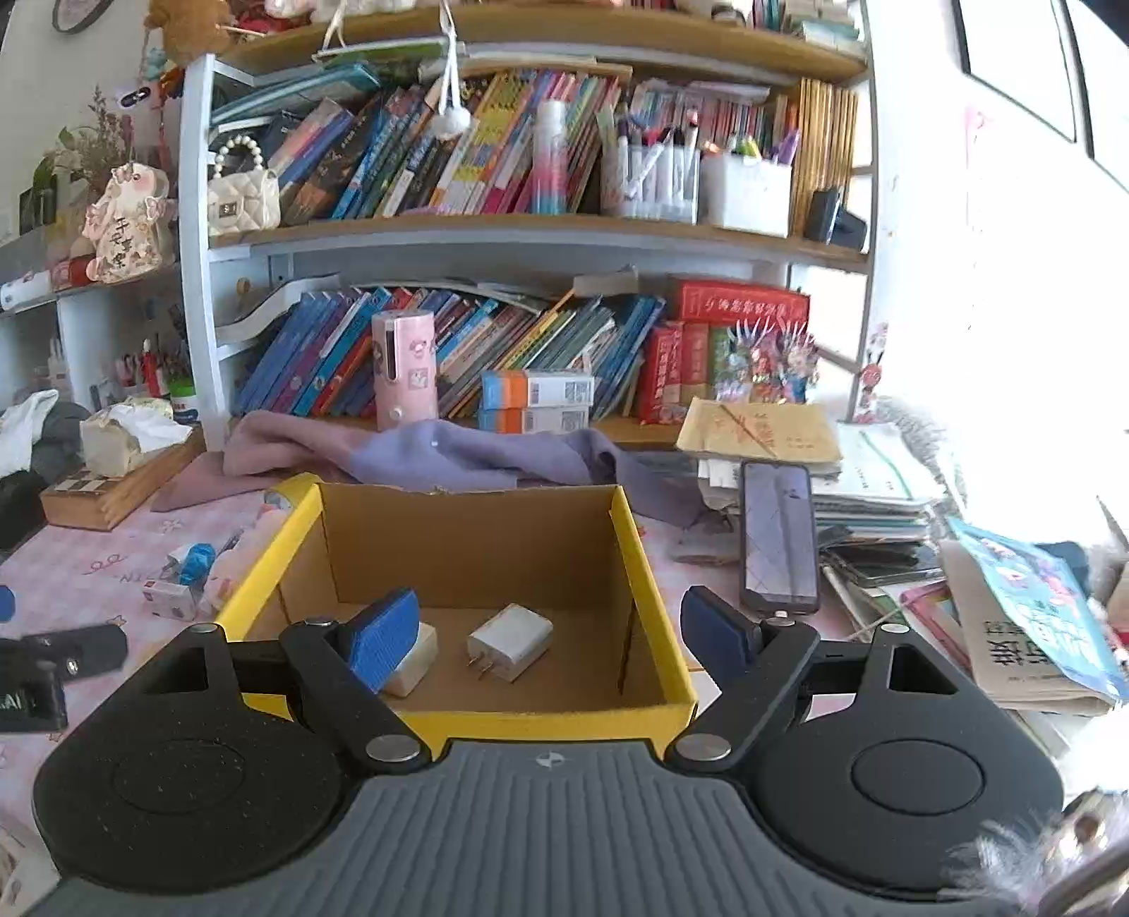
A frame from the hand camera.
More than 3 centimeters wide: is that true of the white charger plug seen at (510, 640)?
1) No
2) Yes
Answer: 2
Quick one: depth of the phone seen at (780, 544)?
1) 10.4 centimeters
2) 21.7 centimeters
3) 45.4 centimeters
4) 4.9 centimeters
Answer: 3
